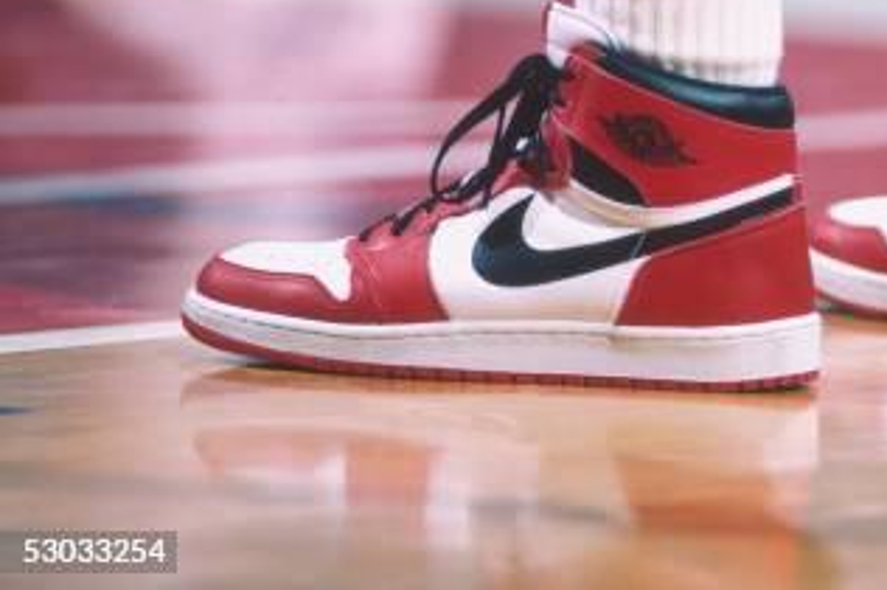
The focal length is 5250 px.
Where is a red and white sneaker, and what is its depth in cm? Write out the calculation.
Position in the image: (559, 245)
Endpoints: (183, 318), (795, 200)
Span in pixels = sqrt((795 - 183)^2 + (318 - 200)^2) = 623 px
Physical span: about 31.6 cm
Depth = focal length * physical span / span in pixels = 5250 * 31.6 / 623 = 266.3 cm
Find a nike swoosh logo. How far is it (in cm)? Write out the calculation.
Position in the image: (590, 257)
Endpoints: (472, 265), (792, 200)
Span in pixels = sqrt((792 - 472)^2 + (265 - 200)^2) = 327 px
Physical span: about 16.6 cm
Depth = focal length * physical span / span in pixels = 5250 * 16.6 / 327 = 266.5 cm
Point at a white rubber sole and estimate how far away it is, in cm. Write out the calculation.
Position in the image: (523, 346)
Endpoints: (186, 330), (815, 363)
Span in pixels = sqrt((815 - 186)^2 + (363 - 330)^2) = 630 px
Physical span: about 31.9 cm
Depth = focal length * physical span / span in pixels = 5250 * 31.9 / 630 = 265.8 cm
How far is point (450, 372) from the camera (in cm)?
266.1
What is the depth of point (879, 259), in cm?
290.3
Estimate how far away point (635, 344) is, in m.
2.648
